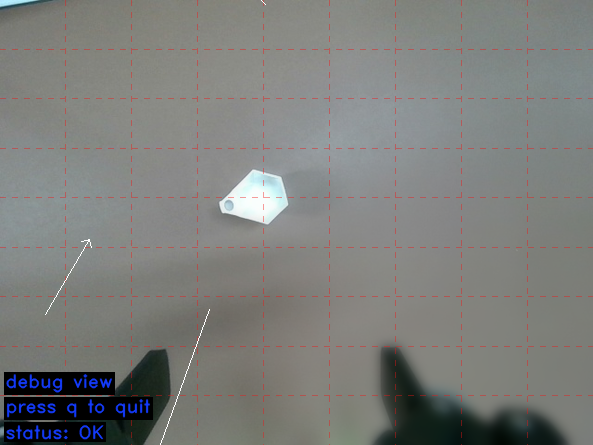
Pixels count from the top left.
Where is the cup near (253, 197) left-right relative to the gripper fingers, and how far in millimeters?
left 59 mm
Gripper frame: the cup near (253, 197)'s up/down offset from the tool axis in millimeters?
up 53 mm
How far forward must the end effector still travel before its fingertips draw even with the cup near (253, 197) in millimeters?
around 427 mm
